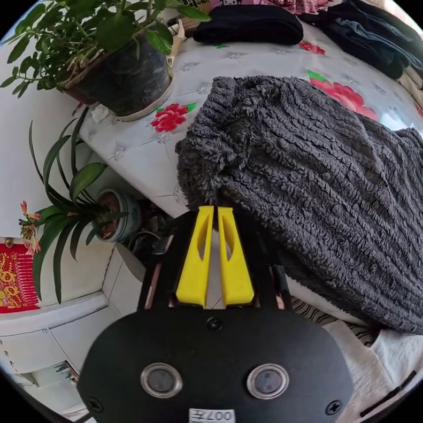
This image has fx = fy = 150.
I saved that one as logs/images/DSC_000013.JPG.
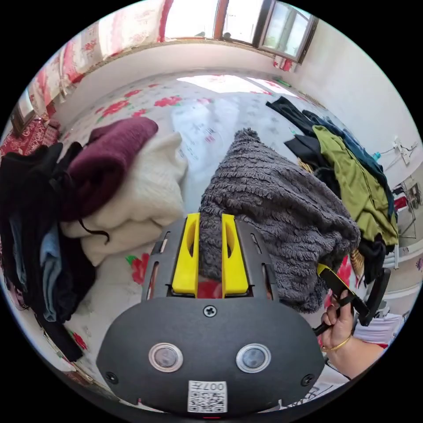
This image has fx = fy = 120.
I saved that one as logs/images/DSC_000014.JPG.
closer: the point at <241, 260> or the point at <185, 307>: The point at <185, 307>.
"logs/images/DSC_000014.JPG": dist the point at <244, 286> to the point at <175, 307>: 3.9cm.
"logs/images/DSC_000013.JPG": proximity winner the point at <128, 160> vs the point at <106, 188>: The point at <128, 160>.
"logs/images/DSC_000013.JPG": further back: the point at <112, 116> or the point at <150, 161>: The point at <112, 116>.
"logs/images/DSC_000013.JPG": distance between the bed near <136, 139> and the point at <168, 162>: 9.8cm.
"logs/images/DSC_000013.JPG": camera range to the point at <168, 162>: 21.3cm.
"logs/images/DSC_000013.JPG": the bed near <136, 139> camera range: 23.9cm.
